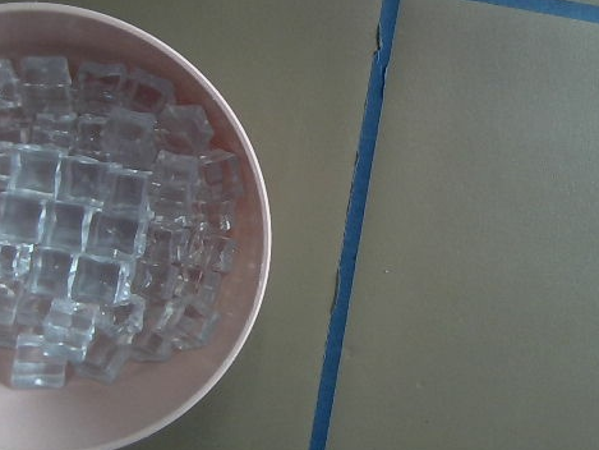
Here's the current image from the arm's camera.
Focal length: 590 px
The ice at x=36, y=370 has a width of 1.0 inches.
